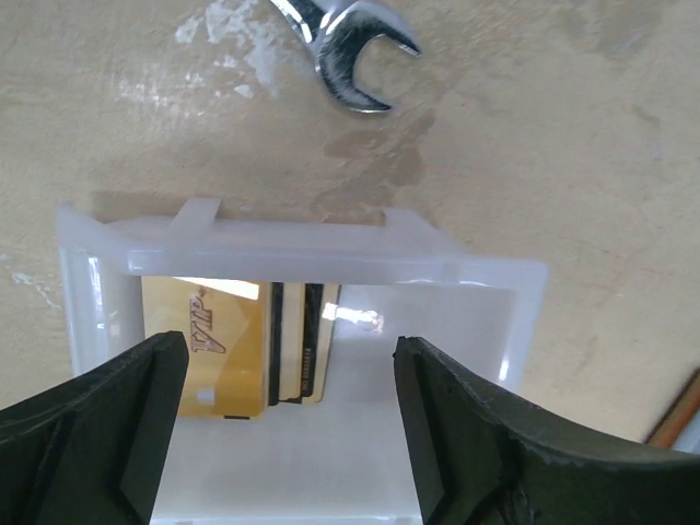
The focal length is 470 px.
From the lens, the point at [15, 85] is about 19 centimeters away.
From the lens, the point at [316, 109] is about 21 centimeters away.
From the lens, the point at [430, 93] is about 22 centimeters away.
